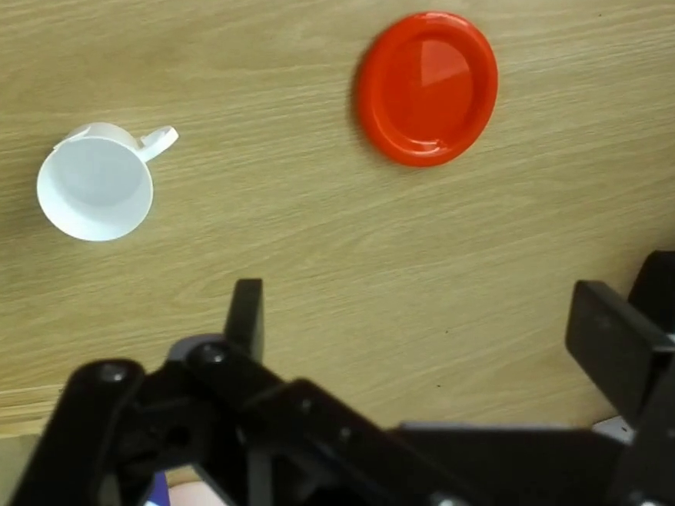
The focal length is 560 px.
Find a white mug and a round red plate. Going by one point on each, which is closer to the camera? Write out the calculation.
White mug: pixel (94, 189), depth: about 38.4 cm
Round red plate: pixel (426, 84), depth: about 48.9 cm
Compare the depths: 38.4 < 48.9
Closer to the camera: white mug
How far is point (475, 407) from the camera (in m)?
0.65
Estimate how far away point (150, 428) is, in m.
0.11
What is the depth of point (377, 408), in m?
0.61
